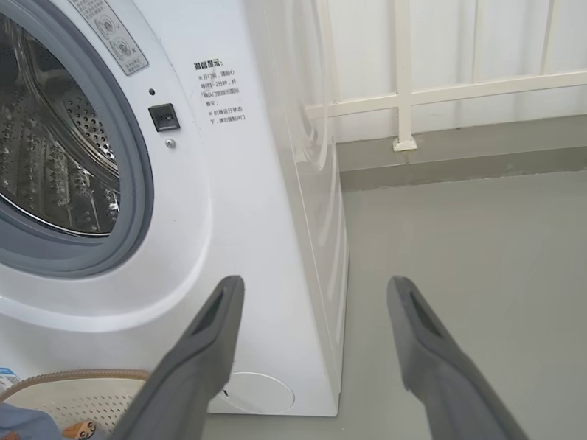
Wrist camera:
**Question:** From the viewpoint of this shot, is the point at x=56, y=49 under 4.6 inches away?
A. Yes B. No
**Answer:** B

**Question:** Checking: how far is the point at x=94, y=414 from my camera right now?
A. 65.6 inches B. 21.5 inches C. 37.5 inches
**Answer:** B

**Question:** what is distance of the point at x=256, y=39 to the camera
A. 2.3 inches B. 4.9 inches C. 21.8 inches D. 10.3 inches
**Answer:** D

